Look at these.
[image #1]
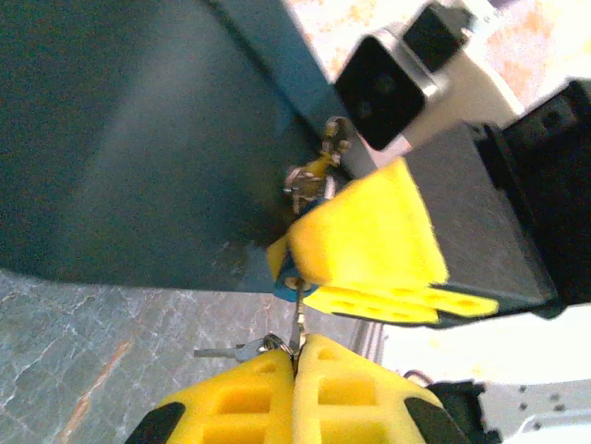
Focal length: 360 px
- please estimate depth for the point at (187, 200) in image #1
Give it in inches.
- 3.4 inches.
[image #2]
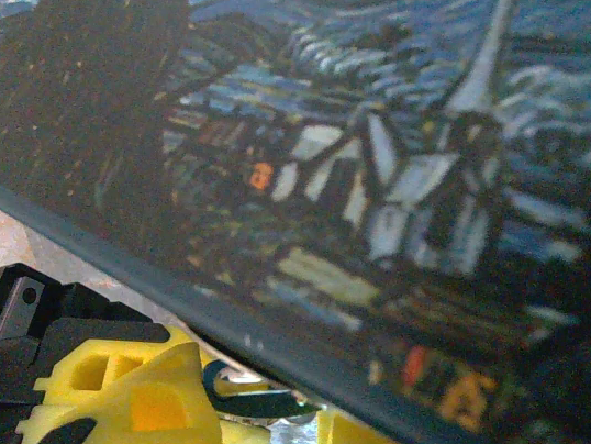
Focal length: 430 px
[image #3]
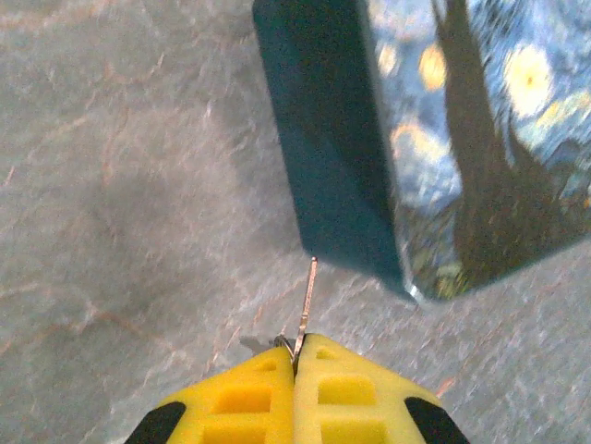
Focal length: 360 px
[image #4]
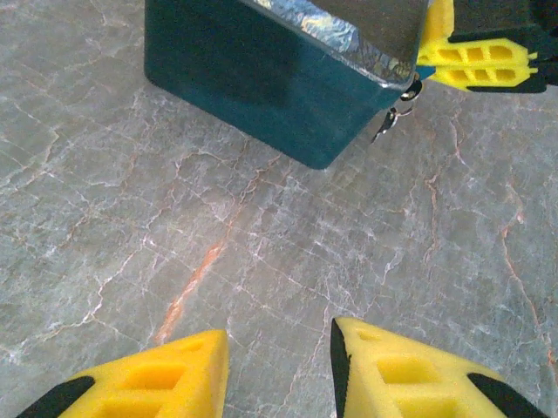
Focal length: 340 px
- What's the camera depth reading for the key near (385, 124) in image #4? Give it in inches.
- 9.1 inches.
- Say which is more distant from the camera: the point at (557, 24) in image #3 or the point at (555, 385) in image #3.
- The point at (555, 385) in image #3.
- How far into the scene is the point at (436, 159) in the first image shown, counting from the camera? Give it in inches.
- 4.1 inches.
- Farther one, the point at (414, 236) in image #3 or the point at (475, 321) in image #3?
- The point at (475, 321) in image #3.
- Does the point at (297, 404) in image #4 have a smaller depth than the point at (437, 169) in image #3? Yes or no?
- No.
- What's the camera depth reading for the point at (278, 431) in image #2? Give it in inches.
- 11.8 inches.
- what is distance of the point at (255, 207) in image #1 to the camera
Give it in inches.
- 4.4 inches.
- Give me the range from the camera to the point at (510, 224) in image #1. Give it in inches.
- 4.2 inches.
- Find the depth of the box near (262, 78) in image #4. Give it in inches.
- 6.4 inches.
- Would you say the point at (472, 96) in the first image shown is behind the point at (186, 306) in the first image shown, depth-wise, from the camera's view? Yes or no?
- No.
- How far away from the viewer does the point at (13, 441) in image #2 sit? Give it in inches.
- 4.7 inches.
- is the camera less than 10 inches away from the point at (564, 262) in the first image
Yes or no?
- Yes.
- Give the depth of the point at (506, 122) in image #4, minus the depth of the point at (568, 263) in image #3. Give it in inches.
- 2.0 inches.
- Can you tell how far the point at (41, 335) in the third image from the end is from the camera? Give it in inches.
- 6.3 inches.
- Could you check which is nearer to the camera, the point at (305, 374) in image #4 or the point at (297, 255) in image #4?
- The point at (305, 374) in image #4.
